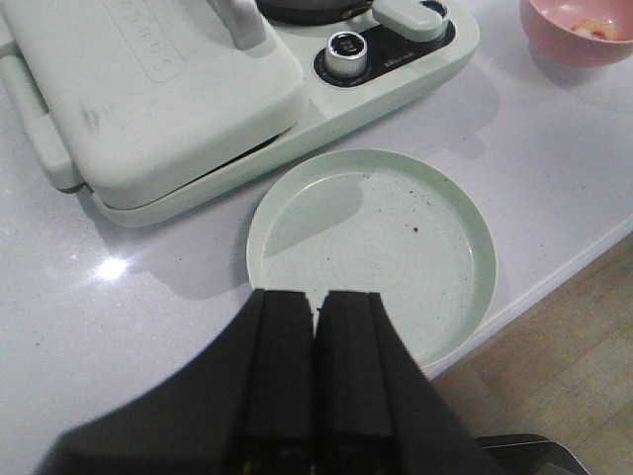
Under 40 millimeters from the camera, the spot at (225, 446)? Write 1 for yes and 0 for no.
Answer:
0
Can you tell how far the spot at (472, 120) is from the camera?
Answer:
451 millimeters
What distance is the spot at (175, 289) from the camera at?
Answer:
363 millimeters
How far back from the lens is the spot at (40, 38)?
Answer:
350 millimeters
